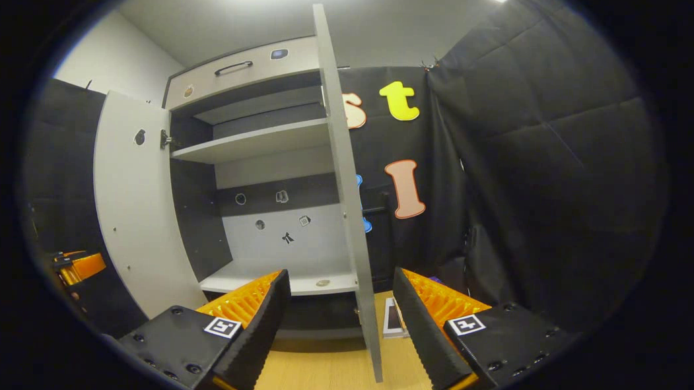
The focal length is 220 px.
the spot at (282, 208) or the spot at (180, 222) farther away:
The spot at (282, 208)
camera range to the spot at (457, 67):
745 millimetres
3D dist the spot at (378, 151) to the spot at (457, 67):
643 millimetres
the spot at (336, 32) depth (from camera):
975 millimetres
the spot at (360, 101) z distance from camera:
967 millimetres
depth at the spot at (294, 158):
684 millimetres
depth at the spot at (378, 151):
967 millimetres
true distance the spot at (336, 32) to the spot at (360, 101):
669 millimetres
